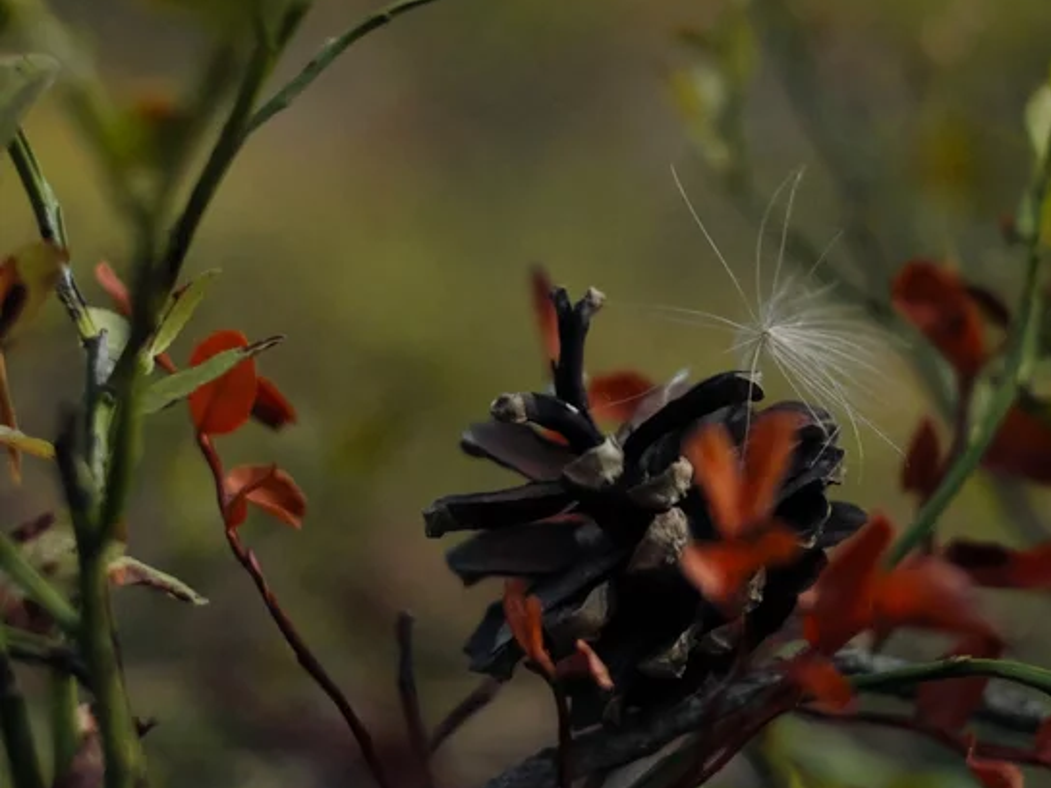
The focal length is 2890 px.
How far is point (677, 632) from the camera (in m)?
0.297
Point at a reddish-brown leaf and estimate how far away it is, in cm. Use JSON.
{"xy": [1048, 562], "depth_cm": 28.6}
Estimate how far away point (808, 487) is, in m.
0.298
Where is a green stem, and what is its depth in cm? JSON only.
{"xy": [379, 22], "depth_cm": 27.1}
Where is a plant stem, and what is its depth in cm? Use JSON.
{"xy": [1009, 362], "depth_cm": 32.5}
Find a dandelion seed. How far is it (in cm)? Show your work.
Location: (800, 323)
Endpoints: (673, 170), (899, 454)
Size in pixels = √((899 - 673)² + (454 - 170)²) = 363 px
True size ≈ 4.4 cm
Depth = focal length · true size / size in pixels = 2890 · 4.4 / 363 = 35.0 cm
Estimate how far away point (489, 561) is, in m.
0.299
